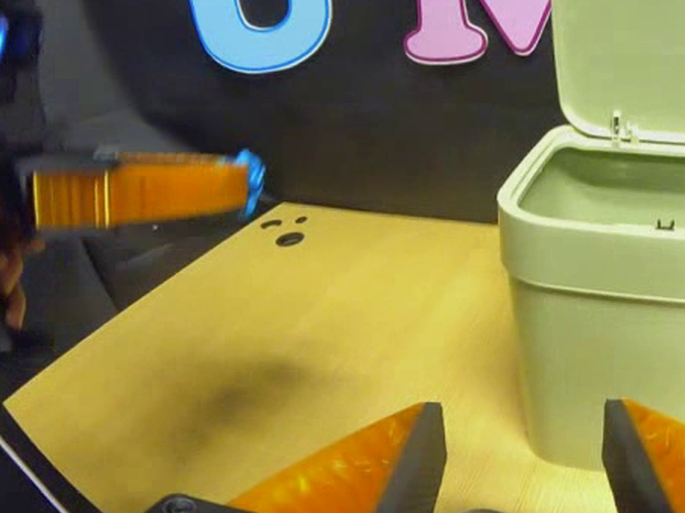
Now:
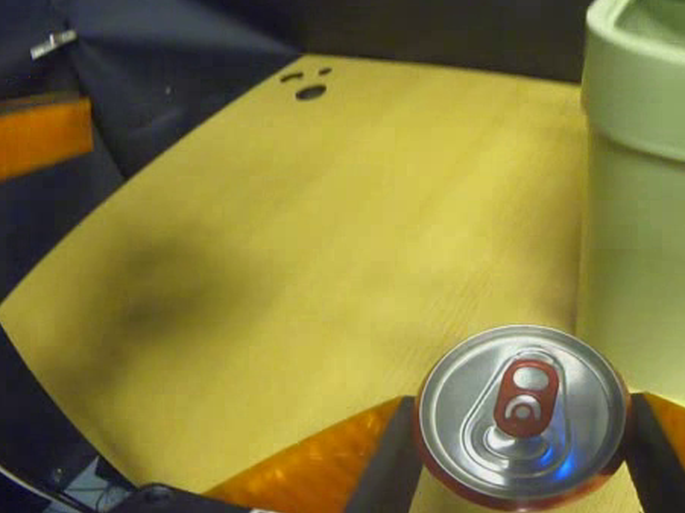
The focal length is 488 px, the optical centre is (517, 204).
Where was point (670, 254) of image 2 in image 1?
[588, 359]
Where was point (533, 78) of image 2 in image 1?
[482, 223]
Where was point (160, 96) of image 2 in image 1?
[148, 231]
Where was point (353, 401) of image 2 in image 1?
hidden
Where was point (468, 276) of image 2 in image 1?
[442, 395]
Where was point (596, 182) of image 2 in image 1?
[519, 311]
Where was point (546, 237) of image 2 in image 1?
[506, 358]
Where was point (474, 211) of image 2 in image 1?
[443, 341]
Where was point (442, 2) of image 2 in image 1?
[402, 155]
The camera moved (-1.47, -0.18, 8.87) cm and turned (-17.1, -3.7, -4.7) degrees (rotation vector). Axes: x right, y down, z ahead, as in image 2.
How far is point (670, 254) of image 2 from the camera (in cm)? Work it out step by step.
Match in image 1: (588, 359)
Lens distortion: too large to triangulate
Depth by eye ≈ 23.1 cm
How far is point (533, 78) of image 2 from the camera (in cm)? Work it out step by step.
Match in image 1: (482, 223)
Lens distortion: too large to triangulate
Depth by eye ≈ 71.1 cm
